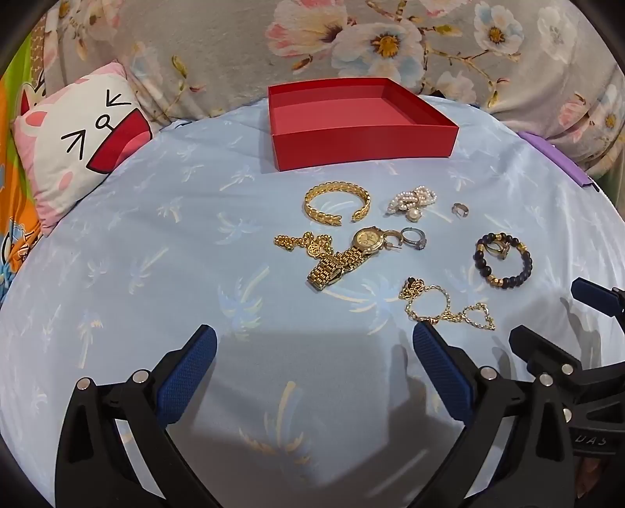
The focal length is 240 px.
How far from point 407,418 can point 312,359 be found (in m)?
0.062

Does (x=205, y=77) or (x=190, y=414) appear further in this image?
(x=205, y=77)

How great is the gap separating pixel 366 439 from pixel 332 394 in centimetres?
3.1

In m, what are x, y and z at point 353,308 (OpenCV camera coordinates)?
(0.025, 0.034, 0.142)

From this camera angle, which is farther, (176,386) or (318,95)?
(318,95)

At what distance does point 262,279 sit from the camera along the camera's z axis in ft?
0.529

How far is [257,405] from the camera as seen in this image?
0.344ft

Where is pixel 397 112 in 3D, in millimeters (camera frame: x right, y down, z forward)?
(156, -259, 367)

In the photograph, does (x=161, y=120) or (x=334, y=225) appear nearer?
(x=334, y=225)

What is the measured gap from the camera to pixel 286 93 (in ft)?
1.262

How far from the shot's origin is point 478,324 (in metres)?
0.124

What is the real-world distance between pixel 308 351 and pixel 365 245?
0.085m

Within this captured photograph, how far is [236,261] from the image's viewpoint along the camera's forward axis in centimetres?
17.5

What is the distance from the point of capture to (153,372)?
2.59 inches

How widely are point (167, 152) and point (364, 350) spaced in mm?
449

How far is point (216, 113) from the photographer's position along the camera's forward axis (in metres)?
0.502

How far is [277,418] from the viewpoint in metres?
0.100
